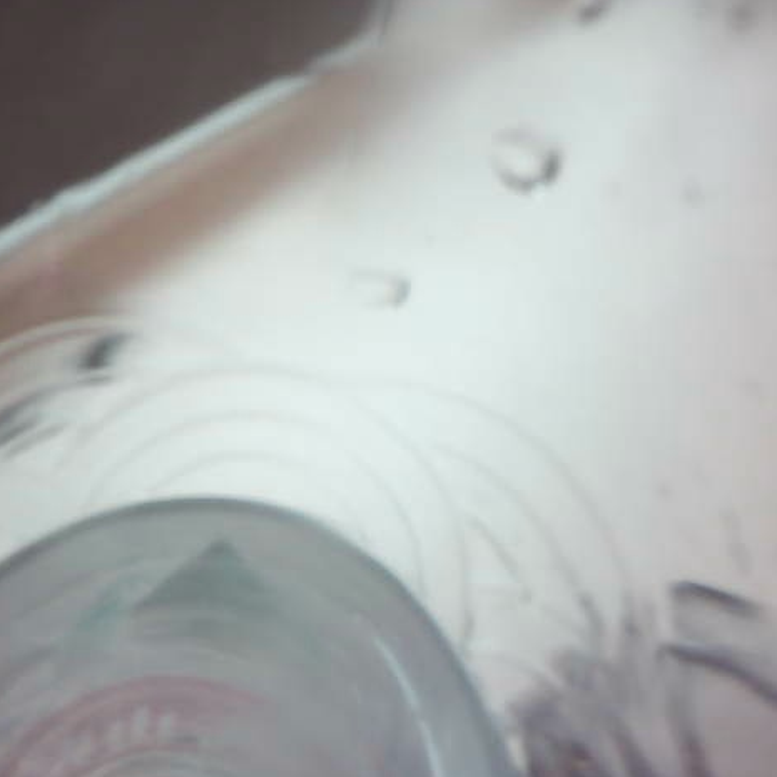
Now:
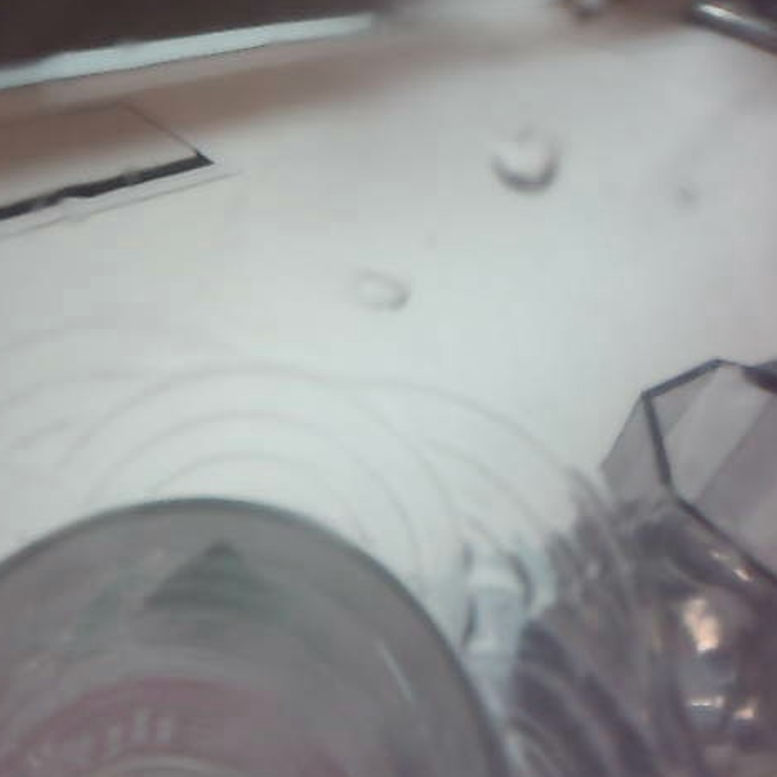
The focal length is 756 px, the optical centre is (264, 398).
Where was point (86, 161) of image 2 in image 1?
[29, 352]
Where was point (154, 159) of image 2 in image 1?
[94, 329]
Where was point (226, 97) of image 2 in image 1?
[155, 224]
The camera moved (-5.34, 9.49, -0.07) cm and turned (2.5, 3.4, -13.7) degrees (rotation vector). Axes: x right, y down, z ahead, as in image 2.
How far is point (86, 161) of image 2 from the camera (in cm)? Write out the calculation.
In image 1: (29, 352)
Lens distortion: small
With the camera's turn undone = (29, 352) rotated by (-2.5, -3.4, 13.7) degrees = (-6, 324)
Parallax in y = 324 - 161 = 163 px
Pixels from centre = 324 - 398 = -74 px
Depth = (focal length · move down - pixels from centre · move ahead) / parallax = (756 · 9.49 - (-74) · (-0.07)) / 163 = (7174.44 - 5.18) / 163 = 7169.26 / 163 = 44.0 cm
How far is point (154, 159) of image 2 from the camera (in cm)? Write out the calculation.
In image 1: (94, 329)
Lens distortion: small
With the camera's turn undone = (94, 329) rotated by (-2.5, -3.4, 13.7) degrees = (65, 317)
Parallax in y = 317 - 159 = 158 px
Pixels from centre = 317 - 398 = -81 px
Depth = (focal length · move down - pixels from centre · move ahead) / parallax = (756 · 9.49 - (-81) · (-0.07)) / 158 = (7174.44 - 5.67) / 158 = 7168.77 / 158 = 45.4 cm
